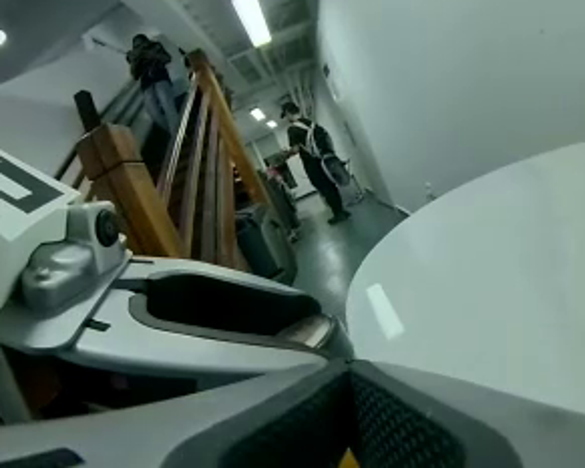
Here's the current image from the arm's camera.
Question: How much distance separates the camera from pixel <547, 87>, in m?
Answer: 0.523 m

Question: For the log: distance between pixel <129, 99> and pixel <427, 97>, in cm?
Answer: 450.5 cm

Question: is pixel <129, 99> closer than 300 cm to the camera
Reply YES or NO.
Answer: NO

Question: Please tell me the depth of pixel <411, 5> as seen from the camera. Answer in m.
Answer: 0.957 m

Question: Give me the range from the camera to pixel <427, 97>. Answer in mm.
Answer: 1233 mm

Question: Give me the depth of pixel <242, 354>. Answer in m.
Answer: 0.108 m

